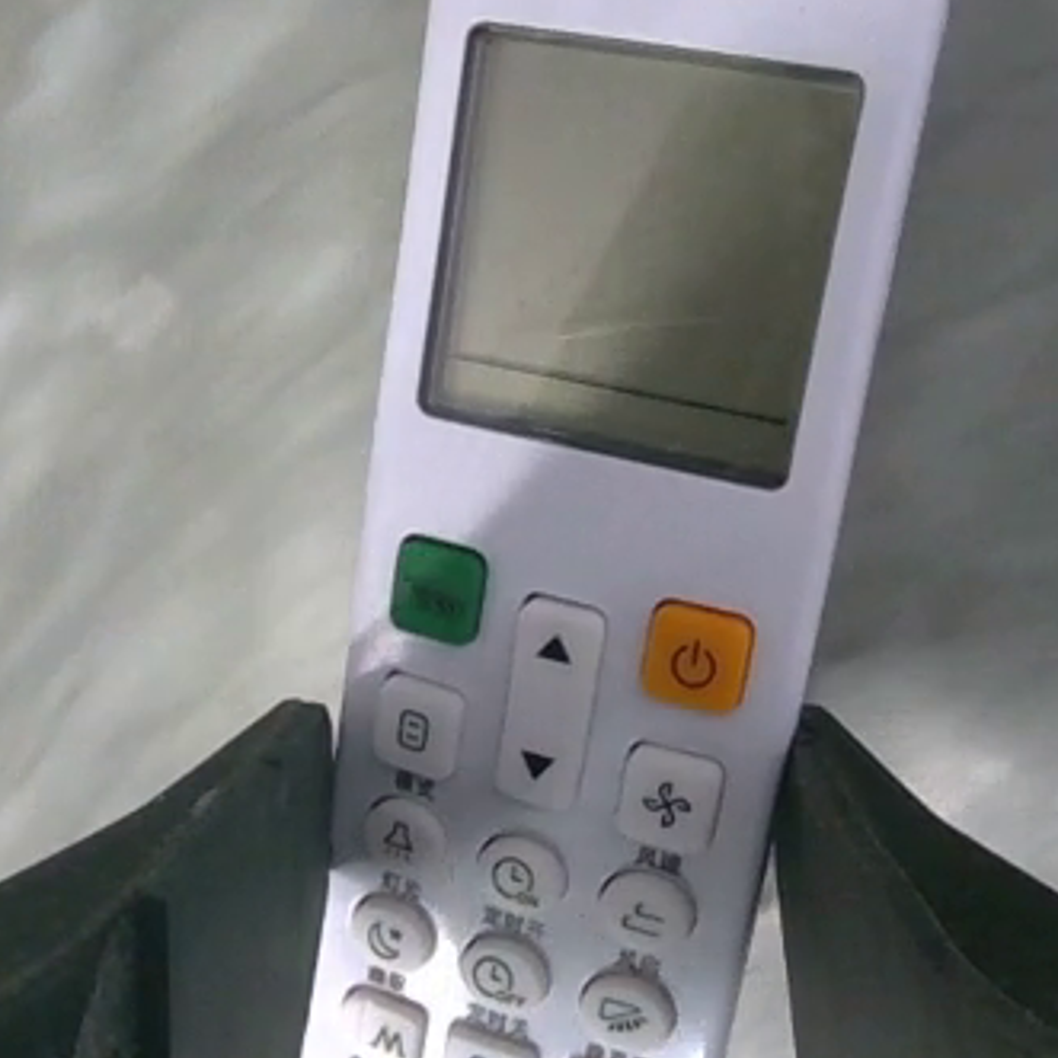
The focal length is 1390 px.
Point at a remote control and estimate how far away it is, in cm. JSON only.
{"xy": [685, 11], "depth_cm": 12.0}
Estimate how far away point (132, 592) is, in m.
0.19
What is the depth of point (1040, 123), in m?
0.14
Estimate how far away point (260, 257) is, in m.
0.17
